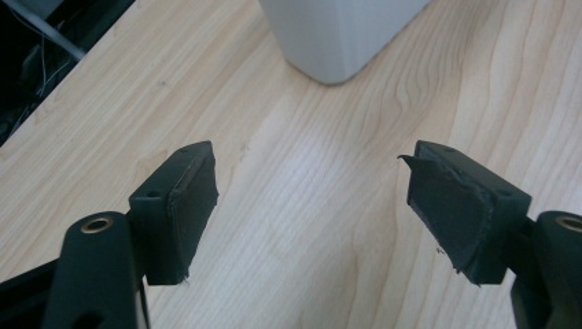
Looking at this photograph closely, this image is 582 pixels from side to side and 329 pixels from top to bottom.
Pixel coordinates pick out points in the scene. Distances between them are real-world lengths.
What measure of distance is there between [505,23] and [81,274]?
26.1 centimetres

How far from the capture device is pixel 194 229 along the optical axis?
0.085m

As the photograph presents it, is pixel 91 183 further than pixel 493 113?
Yes

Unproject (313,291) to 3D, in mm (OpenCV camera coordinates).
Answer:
(13, 72, 170)

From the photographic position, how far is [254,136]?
8.71 inches

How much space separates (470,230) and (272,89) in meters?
0.184

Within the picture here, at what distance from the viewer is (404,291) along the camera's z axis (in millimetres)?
158

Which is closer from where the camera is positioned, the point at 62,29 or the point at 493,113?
the point at 493,113

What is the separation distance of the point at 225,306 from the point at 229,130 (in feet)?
0.403

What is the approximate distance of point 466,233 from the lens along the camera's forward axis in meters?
0.078

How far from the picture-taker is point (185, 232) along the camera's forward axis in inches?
3.13

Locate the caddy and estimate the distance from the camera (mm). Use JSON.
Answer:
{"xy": [336, 34], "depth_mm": 176}

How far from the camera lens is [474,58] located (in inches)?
7.76

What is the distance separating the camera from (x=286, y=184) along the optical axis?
7.87 inches

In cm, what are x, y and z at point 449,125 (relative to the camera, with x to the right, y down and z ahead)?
(9.9, -2.5, 18.5)

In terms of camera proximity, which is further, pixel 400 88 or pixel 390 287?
pixel 400 88

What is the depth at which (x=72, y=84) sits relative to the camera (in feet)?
1.013

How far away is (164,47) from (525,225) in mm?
313
